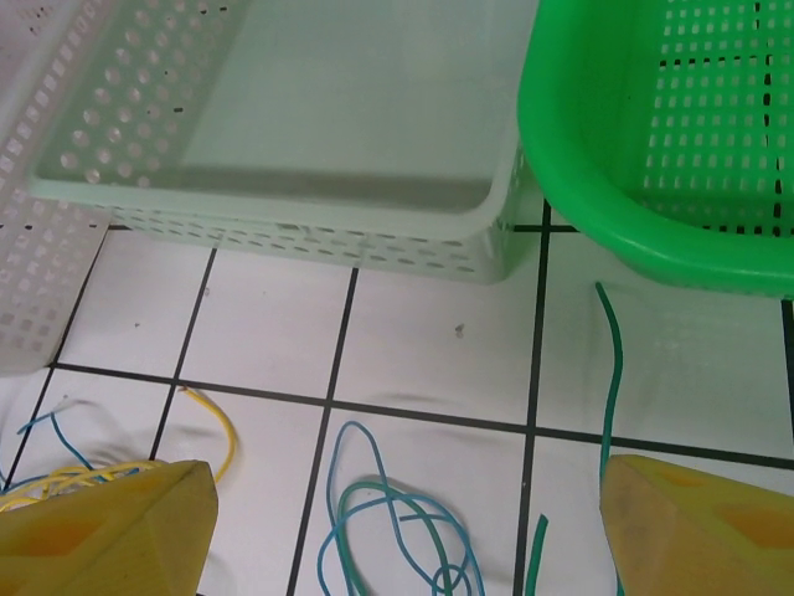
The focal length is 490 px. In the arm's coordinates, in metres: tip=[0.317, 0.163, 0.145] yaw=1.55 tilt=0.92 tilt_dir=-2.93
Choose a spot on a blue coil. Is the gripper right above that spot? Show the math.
Blue coil: at (391, 534)
Spot straight below the gripper: (497, 504)
Offset right in the picture ≈ -0.049 m
Offset up in the picture ≈ -0.011 m
Picture right, in the arm's axes = (cos(yaw), sin(yaw)) = (cos(1.55), sin(1.55)) = (0.021, 1.000)
Picture up, in the arm's axes = (-sin(yaw), cos(yaw)) = (-1.000, 0.021)
Move = offset right × picture right + offset up × picture up = -0.049 × (0.021, 1.000) + (-0.011) × (-1.000, 0.021) = (0.010, -0.049) m
Target = tip + move = (0.317, 0.163) + (0.010, -0.049) = (0.327, 0.114) m
Distance to move = √(0.010² + (-0.049)²) = 0.050 m
Lined up (within 0.02 m)? 0.050 ≥ 0.02, so no
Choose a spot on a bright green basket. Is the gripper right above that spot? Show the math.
Bright green basket: at (695, 162)
Spot straight below the gripper: (497, 504)
Offset right in the picture ≈ 0.110 m
Offset up in the picture ≈ 0.148 m
Picture right, in the arm's axes = (cos(yaw), sin(yaw)) = (cos(1.55), sin(1.55)) = (0.021, 1.000)
Picture up, in the arm's axes = (-sin(yaw), cos(yaw)) = (-1.000, 0.021)
Move = offset right × picture right + offset up × picture up = 0.110 × (0.021, 1.000) + 0.148 × (-1.000, 0.021) = (-0.146, 0.113) m
Target = tip + move = (0.317, 0.163) + (-0.146, 0.113) = (0.171, 0.276) m
Distance to move = √((-0.146)² + 0.113²) = 0.185 m
Lined up (within 0.02 m)? 0.185 ≥ 0.02, so no
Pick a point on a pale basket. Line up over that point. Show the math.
Pale basket: at (310, 124)
Spot straight below the gripper: (497, 504)
Offset right in the picture ≈ -0.097 m
Offset up in the picture ≈ 0.230 m
Picture right, in the arm's axes = (cos(yaw), sin(yaw)) = (cos(1.55), sin(1.55)) = (0.021, 1.000)
Picture up, in the arm's axes = (-sin(yaw), cos(yaw)) = (-1.000, 0.021)
Move = offset right × picture right + offset up × picture up = -0.097 × (0.021, 1.000) + 0.230 × (-1.000, 0.021) = (-0.232, -0.092) m
Target = tip + move = (0.317, 0.163) + (-0.232, -0.092) = (0.085, 0.071) m
Distance to move = √((-0.232)² + (-0.092)²) = 0.250 m
Lined up before the move (within 0.02 m)? 0.250 ≥ 0.02, so no
